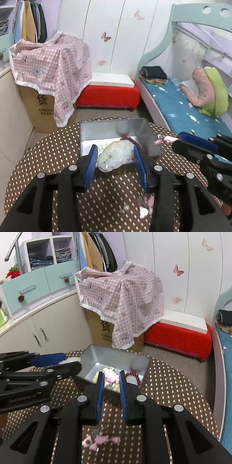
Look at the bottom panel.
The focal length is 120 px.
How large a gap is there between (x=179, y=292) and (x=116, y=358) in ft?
4.351

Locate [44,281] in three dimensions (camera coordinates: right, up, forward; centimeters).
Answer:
(-56.4, 53.1, 72.7)

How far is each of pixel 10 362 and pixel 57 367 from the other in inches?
2.92

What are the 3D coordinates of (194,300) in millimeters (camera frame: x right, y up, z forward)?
(915, 549, 1102)

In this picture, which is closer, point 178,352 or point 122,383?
point 122,383

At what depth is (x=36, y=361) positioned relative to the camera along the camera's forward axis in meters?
0.149

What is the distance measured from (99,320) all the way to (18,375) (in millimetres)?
1013

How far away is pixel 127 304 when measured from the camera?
797 mm

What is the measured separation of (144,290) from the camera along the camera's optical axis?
946 mm

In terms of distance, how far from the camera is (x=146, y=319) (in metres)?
1.087

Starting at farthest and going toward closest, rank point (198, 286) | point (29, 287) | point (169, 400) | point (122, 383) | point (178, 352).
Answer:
1. point (178, 352)
2. point (198, 286)
3. point (29, 287)
4. point (169, 400)
5. point (122, 383)

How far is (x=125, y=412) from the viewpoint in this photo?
0.070m

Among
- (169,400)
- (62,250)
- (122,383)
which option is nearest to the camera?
(122,383)

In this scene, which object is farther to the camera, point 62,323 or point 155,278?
point 155,278

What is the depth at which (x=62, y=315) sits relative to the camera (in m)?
0.896

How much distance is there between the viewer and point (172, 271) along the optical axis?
103.7cm

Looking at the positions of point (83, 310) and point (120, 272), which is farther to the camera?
point (120, 272)

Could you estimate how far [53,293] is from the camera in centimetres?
84.7

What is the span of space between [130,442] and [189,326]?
3.901 feet

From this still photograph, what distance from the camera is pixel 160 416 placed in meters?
0.061

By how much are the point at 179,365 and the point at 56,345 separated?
1.227 m

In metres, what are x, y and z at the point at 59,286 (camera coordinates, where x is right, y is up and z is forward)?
(-0.487, 0.536, 0.866)

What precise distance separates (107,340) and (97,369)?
0.856 m
